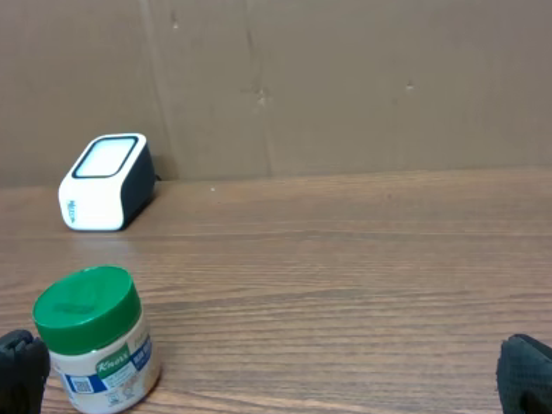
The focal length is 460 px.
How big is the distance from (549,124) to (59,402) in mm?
591

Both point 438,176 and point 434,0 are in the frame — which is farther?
point 438,176

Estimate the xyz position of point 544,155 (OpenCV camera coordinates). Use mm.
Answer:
(341, -66, 569)

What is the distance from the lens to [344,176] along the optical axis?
63.0 cm

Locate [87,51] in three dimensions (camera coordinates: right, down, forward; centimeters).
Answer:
(-26.9, -22.3, 64.4)

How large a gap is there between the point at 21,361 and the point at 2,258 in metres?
0.545

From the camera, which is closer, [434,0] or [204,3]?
[434,0]

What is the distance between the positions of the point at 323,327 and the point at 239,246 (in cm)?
16.3

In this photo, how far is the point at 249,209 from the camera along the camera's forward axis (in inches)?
22.91

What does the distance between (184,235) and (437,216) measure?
0.290m

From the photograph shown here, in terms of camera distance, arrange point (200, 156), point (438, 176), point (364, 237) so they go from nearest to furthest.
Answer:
point (364, 237) < point (438, 176) < point (200, 156)

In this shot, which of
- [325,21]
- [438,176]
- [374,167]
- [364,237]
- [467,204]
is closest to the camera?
[364,237]

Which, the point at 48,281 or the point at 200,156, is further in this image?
the point at 200,156

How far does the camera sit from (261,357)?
0.352 metres

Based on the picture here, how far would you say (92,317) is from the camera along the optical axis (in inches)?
11.35

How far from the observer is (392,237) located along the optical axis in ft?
1.565

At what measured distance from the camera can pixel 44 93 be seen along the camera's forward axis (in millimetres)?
695

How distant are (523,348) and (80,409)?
31.5 cm

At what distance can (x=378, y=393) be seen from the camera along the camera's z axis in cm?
30.7

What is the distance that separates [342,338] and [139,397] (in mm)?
153

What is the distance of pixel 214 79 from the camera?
0.620m

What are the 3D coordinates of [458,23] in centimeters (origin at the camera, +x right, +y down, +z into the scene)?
(21.3, -21.5, 51.9)

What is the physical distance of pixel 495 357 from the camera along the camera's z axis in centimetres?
32.1
